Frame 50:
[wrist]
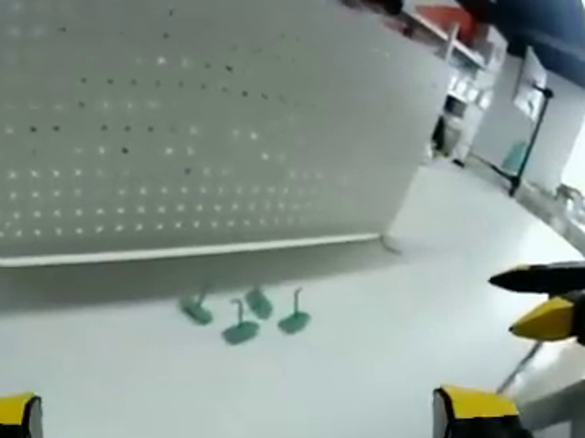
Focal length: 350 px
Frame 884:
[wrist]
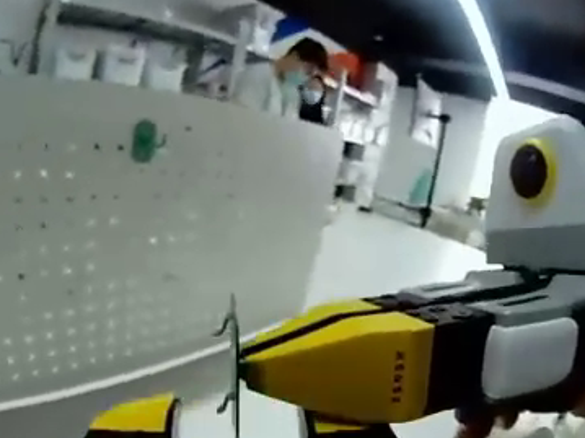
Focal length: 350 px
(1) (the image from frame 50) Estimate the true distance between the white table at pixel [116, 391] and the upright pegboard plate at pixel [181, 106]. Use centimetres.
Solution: 30.0 cm
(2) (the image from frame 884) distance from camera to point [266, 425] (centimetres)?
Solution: 39.0 cm
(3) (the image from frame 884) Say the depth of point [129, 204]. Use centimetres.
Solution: 33.6 cm
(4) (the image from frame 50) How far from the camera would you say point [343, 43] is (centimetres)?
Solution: 41.1 cm
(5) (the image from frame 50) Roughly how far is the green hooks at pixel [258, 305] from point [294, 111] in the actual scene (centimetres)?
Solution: 25.1 cm
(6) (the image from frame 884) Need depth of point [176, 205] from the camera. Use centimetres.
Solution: 38.4 cm
